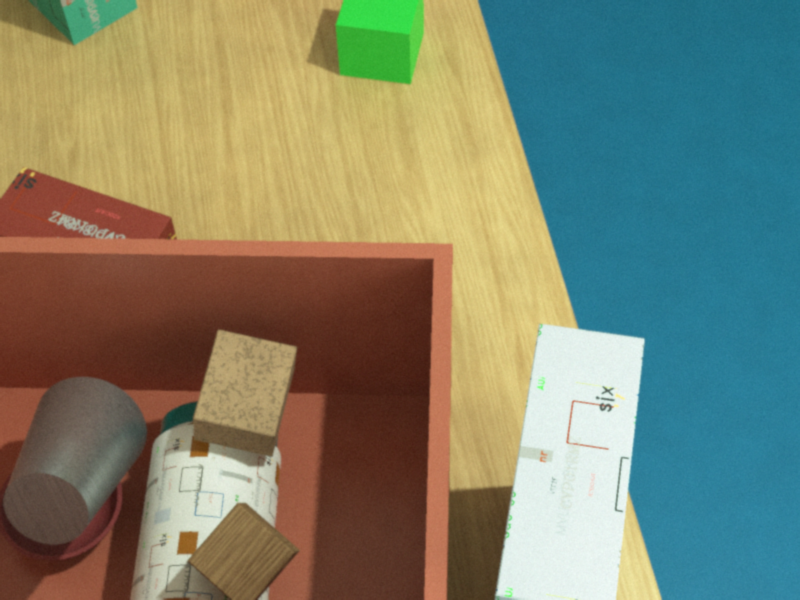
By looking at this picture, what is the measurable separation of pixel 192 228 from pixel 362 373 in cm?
20.3

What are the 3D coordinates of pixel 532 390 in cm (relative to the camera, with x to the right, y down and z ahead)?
(7.2, 4.9, 76.7)

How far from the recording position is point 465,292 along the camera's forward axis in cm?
104.8

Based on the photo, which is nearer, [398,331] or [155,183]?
[398,331]

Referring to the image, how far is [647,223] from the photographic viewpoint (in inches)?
77.74

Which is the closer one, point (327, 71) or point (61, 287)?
point (61, 287)

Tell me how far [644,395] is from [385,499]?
0.928 metres

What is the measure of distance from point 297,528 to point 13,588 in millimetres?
188

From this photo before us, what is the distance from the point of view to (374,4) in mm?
1132

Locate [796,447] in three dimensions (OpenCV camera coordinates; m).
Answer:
(0.496, 0.185, 1.777)

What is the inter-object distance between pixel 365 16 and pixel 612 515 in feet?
1.765

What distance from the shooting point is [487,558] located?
932 millimetres

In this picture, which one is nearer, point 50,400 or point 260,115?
point 50,400

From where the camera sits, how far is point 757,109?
2.085 meters

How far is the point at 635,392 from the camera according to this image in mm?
765

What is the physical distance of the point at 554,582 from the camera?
706 millimetres

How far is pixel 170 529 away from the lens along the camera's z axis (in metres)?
0.858
